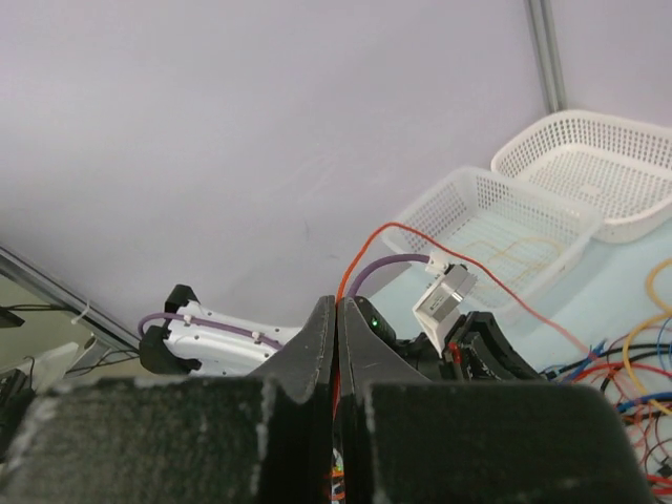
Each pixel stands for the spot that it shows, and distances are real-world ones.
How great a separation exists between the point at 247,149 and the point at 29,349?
19.06 inches

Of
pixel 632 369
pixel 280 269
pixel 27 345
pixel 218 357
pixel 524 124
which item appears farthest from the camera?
pixel 524 124

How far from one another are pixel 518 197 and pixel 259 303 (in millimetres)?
574

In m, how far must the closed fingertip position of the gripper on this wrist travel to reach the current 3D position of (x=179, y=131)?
0.608

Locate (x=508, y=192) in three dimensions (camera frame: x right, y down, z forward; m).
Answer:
(0.339, -0.125, 0.824)

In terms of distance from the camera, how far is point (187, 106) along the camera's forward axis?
0.643m

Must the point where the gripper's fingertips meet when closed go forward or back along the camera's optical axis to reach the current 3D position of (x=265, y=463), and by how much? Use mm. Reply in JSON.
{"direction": "back", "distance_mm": 114}

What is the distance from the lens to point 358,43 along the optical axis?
27.53 inches

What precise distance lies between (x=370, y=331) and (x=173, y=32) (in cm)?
64.4

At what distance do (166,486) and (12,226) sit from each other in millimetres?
781

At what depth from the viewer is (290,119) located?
718 mm

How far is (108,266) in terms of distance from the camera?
2.356 ft

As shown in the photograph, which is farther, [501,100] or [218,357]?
[501,100]

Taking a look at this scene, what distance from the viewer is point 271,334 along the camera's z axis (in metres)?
0.504

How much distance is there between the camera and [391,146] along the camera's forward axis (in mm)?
824

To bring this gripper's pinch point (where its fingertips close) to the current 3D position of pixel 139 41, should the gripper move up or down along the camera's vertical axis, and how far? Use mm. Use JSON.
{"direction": "up", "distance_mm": 320}

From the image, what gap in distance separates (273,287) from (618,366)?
62.7cm

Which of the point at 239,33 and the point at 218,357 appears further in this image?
the point at 239,33

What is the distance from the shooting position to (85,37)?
0.553 meters

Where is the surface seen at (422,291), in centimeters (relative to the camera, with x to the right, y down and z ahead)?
(17.3, 7.8, 86.9)

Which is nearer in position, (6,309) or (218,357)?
(218,357)

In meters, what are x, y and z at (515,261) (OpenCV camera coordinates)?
(0.340, 0.014, 0.796)

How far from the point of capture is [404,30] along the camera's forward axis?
71.9cm

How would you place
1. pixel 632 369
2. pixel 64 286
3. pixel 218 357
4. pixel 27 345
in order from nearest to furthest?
pixel 218 357 → pixel 632 369 → pixel 27 345 → pixel 64 286

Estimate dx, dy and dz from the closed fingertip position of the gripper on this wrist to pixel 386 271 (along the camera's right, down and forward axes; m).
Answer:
(0.108, 0.022, 0.799)

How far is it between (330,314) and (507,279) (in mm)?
735

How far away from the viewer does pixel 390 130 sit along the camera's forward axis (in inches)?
31.72
